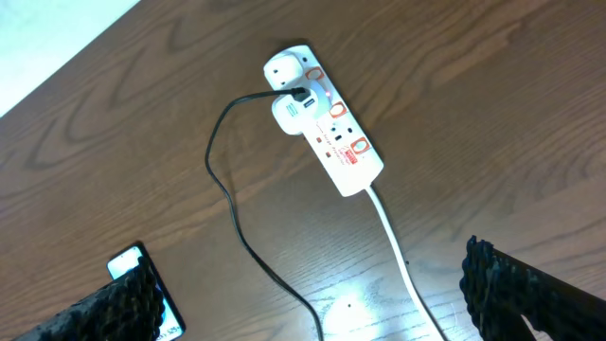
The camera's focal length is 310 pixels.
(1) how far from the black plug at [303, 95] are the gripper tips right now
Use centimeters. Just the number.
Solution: 29.1
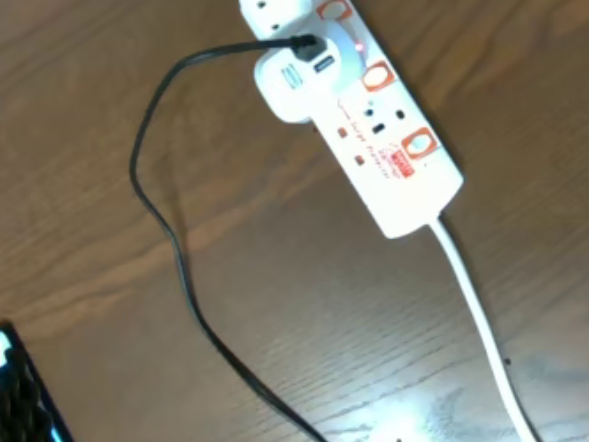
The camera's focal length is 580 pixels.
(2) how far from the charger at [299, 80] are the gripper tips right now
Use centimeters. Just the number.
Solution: 28.6
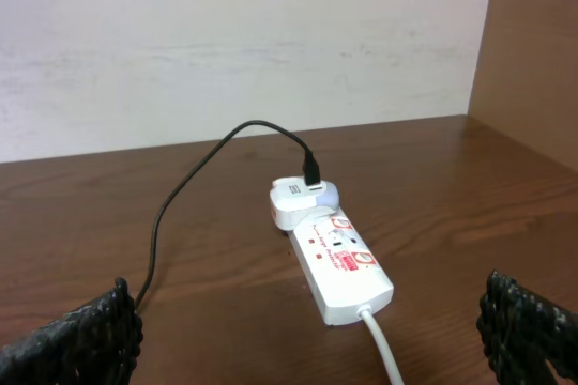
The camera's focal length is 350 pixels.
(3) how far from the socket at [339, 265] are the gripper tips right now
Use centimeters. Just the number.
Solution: 21.5
